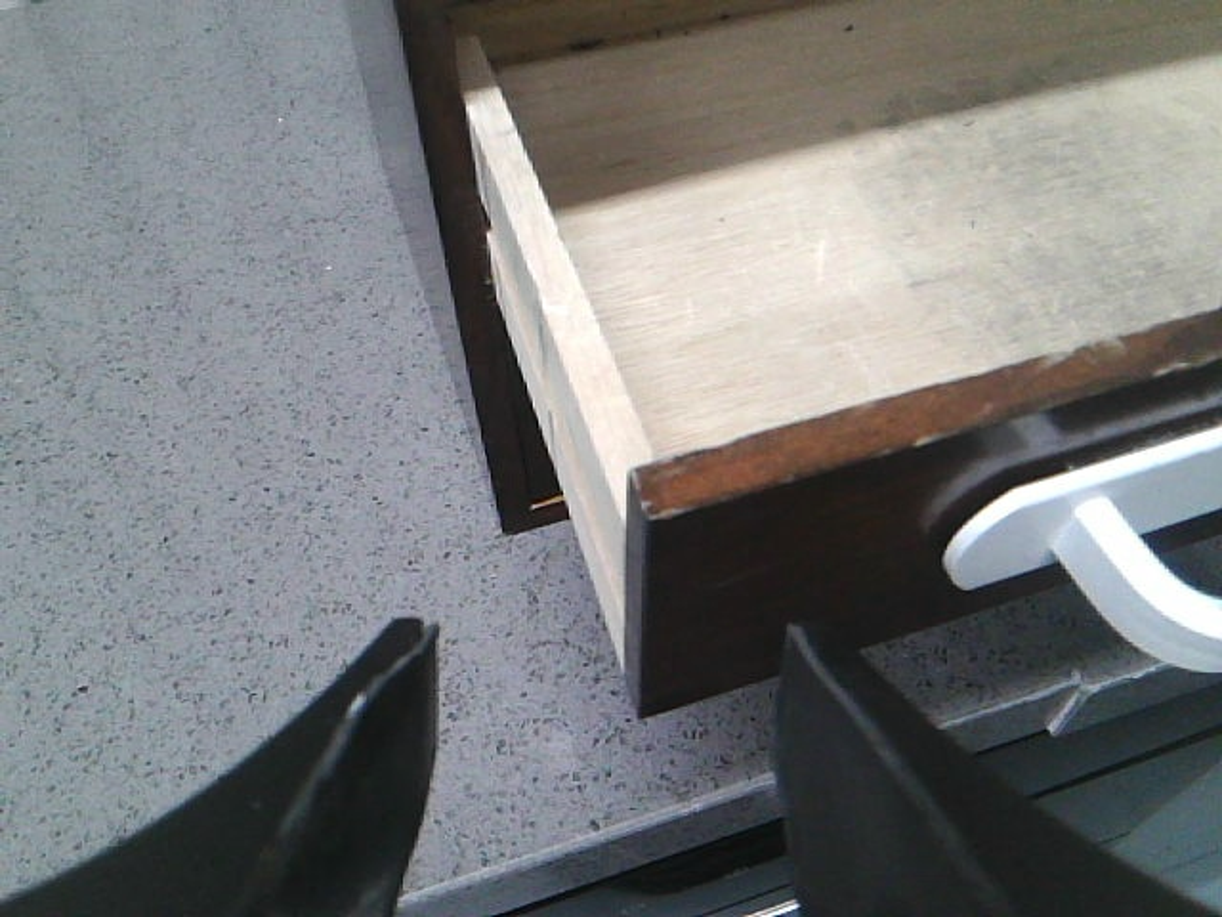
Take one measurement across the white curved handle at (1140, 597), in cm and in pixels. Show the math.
Physical span ≈ 1.3 cm
Edges: (1114, 627), (1166, 569)
Apparent span = √((1166 - 1114)² + (627 - 569)²) = 78 px
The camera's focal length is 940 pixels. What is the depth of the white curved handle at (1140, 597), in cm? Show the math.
Depth = focal length · physical span / apparent span = 940 · 1.3 / 78 = 15.7 cm
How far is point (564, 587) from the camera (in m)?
0.339
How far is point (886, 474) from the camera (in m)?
0.145
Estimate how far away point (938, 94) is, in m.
0.319
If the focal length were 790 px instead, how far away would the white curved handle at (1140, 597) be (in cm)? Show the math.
Depth = focal length · physical span / apparent span = 790 · 1.3 / 78 = 13.2 cm
